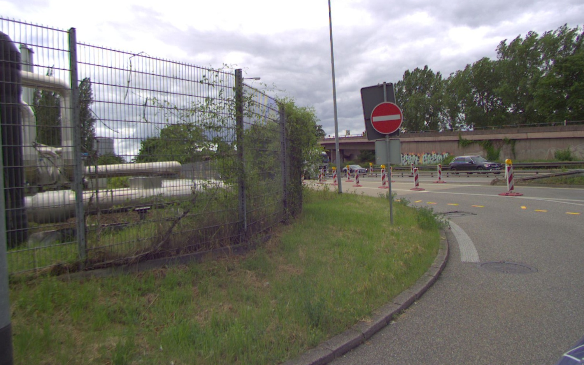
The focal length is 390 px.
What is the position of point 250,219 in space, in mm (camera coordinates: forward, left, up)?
(6247, 687, -576)

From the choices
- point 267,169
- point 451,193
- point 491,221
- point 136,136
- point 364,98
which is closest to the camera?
point 136,136

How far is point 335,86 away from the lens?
66.0 feet

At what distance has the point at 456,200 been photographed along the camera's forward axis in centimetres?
1635

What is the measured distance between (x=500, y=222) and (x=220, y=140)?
28.1ft

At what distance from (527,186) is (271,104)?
1697 cm

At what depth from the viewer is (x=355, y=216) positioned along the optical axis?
1023 centimetres

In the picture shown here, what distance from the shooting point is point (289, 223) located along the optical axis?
835cm

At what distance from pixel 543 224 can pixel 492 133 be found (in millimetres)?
44806

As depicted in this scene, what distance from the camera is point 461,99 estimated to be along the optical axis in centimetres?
7136

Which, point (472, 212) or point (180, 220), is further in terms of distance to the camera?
point (472, 212)

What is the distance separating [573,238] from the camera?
845 centimetres

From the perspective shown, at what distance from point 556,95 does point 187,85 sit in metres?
61.0

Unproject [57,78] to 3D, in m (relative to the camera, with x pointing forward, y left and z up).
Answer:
(16.18, 10.33, 4.38)

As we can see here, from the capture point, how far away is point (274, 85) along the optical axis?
18.6 feet

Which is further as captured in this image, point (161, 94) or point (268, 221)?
point (268, 221)

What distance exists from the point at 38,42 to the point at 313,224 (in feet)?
19.2

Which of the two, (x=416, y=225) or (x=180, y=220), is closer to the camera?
(x=180, y=220)

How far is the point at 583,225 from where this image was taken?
9.80m

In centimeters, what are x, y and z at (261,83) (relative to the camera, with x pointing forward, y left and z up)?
(577, 47, 145)

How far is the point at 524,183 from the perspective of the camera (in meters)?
21.1

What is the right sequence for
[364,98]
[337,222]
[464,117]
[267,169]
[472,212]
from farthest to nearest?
1. [464,117]
2. [472,212]
3. [364,98]
4. [337,222]
5. [267,169]

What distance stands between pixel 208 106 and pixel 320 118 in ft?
15.0
